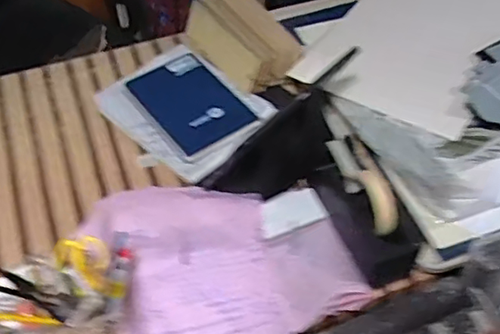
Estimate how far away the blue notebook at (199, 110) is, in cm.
95.9
